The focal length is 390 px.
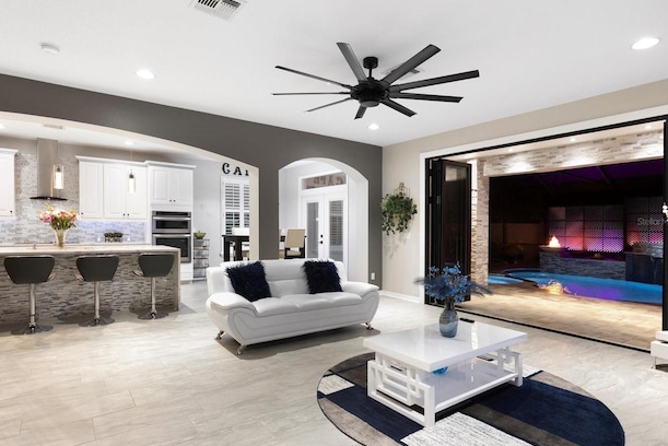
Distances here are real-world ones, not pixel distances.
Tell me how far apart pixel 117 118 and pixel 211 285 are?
7.75 feet

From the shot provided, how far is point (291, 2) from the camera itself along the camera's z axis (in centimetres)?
273

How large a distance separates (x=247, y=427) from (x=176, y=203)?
260 inches

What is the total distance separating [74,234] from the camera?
7.66m

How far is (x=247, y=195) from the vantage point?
977 cm

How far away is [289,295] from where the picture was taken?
15.6ft

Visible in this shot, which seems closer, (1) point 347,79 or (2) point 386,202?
(1) point 347,79

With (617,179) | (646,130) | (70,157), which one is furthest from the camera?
(617,179)

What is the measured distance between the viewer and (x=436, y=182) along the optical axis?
6.65m

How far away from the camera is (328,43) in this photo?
3337mm

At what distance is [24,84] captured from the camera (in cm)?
416

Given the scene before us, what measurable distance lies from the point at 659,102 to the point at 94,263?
675 cm

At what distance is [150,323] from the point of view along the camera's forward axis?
514 cm

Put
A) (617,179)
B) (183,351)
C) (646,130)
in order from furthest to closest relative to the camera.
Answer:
(617,179), (646,130), (183,351)

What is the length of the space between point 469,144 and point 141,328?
5.29 metres

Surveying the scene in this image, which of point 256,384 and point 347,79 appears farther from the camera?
point 347,79

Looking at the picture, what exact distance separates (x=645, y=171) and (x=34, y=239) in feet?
43.7

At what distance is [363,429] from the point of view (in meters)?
2.54

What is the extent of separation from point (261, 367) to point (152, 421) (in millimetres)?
1121

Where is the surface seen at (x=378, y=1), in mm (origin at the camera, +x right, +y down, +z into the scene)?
(313, -1554, 2718)

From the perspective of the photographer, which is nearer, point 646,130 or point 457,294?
point 457,294

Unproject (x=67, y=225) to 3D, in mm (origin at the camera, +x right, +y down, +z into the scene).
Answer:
(-3780, 38, 5443)

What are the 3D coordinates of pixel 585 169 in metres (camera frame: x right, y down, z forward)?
(6.64, -1.40, 10.32)
